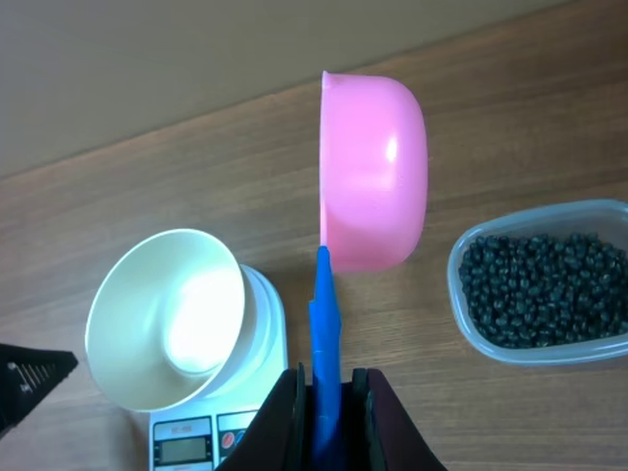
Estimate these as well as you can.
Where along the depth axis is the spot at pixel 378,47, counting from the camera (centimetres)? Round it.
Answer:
Around 54 cm.
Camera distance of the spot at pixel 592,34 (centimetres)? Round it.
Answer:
Somewhere near 47 cm.
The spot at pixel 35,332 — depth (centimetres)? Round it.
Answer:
Roughly 57 cm from the viewpoint.
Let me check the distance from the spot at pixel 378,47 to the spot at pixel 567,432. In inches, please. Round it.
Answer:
They're about 19 in apart.
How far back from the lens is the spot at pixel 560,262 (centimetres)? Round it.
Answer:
I'd estimate 35 cm.
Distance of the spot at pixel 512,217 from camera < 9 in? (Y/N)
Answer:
N
